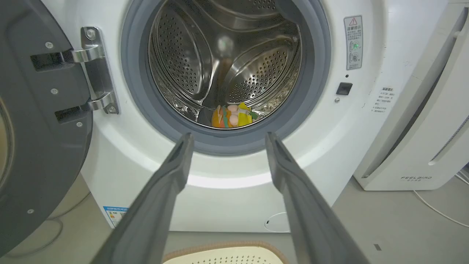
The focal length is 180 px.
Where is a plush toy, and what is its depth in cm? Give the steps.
Pixel: (233, 116)
Opposite edges: (212, 117), (256, 113)
Span in pixels = √((256 - 212)² + (117 - 113)²) = 44 px
Actual span ≈ 14.3 cm
Distance = focal length · actual span / span in pixels = 180 · 14.3 / 44 = 58.5 cm
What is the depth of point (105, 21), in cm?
25.3
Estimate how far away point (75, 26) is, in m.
0.25
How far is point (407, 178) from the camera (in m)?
0.68
